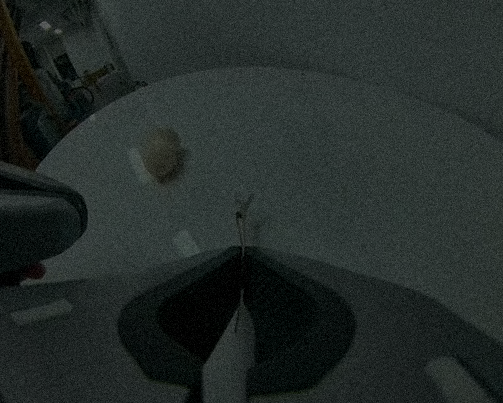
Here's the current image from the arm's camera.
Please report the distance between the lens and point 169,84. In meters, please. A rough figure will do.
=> around 0.38 m
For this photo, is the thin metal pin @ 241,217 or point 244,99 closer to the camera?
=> the thin metal pin @ 241,217
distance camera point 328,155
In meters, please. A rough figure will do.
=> around 0.17 m
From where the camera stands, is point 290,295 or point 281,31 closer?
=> point 290,295
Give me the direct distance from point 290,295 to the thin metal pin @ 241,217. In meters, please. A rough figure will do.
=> around 0.08 m
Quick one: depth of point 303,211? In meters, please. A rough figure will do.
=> around 0.15 m
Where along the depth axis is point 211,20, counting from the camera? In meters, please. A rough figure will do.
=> around 0.39 m
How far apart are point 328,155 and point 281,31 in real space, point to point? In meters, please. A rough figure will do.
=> around 0.31 m
